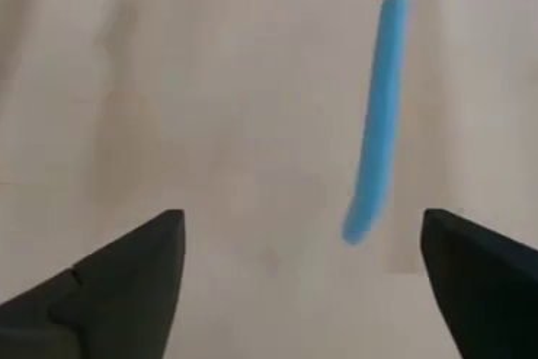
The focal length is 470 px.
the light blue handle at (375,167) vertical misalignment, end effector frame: 0.040 m down
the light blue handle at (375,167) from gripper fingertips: 0.142 m
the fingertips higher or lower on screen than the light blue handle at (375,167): lower
